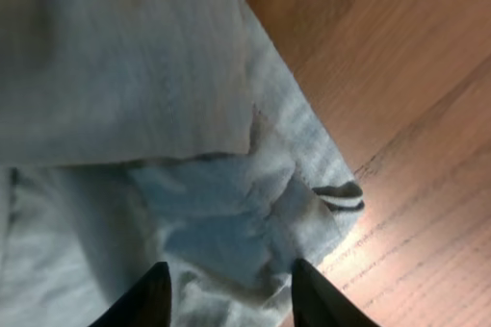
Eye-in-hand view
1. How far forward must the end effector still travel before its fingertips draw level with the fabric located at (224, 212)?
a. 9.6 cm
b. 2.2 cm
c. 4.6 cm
b
